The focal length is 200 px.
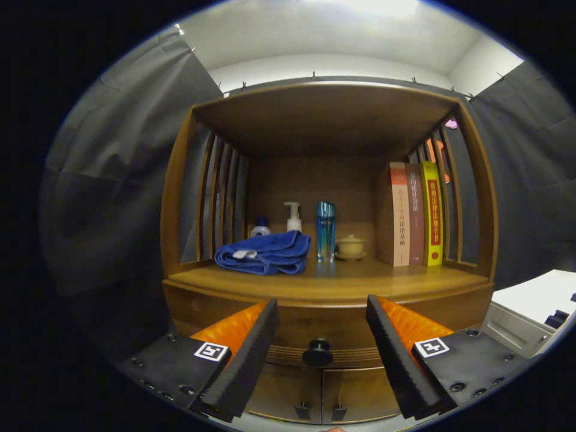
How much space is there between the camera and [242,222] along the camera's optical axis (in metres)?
0.650

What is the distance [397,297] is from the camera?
9.12 inches

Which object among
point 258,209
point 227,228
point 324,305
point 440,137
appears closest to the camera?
point 324,305

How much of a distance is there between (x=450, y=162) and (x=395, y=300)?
359 mm

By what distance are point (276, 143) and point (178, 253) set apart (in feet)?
1.413

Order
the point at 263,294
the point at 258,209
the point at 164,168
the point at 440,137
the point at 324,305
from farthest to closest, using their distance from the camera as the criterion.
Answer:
the point at 164,168 → the point at 258,209 → the point at 440,137 → the point at 263,294 → the point at 324,305

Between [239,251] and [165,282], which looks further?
[239,251]

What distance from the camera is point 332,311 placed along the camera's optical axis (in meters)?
0.234

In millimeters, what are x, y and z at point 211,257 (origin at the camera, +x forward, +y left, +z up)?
(461, 197, -116)

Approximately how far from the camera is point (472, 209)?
782 millimetres

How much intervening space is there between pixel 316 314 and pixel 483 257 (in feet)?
0.992

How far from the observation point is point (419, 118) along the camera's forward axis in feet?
1.052

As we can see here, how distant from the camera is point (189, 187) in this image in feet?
3.097

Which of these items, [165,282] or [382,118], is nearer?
[165,282]

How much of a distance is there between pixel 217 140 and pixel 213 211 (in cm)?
22.9

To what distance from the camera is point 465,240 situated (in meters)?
0.784

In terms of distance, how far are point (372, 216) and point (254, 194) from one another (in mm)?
418

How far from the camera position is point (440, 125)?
31.4 cm

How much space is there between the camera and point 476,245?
0.753 m

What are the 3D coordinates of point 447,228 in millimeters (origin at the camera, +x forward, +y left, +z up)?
(348, -368, -30)

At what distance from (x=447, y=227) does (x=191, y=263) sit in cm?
59.5

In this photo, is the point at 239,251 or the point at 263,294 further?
the point at 239,251

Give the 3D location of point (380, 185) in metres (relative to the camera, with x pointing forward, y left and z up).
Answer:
(0.519, -0.265, 0.107)
